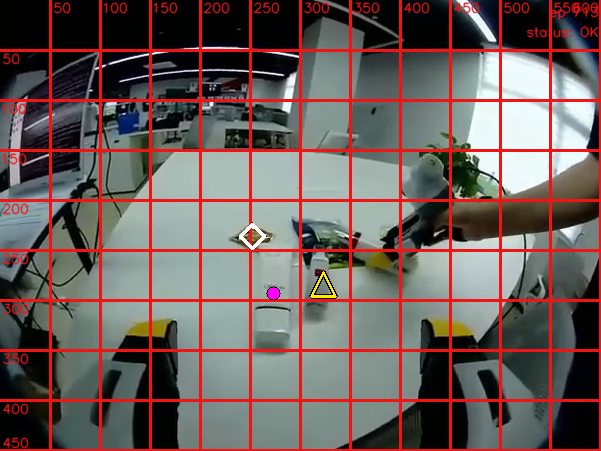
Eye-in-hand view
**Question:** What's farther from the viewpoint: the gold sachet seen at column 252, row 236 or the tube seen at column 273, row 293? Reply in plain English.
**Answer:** That's the gold sachet.

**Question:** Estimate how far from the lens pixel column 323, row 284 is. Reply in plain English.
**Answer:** 273 mm.

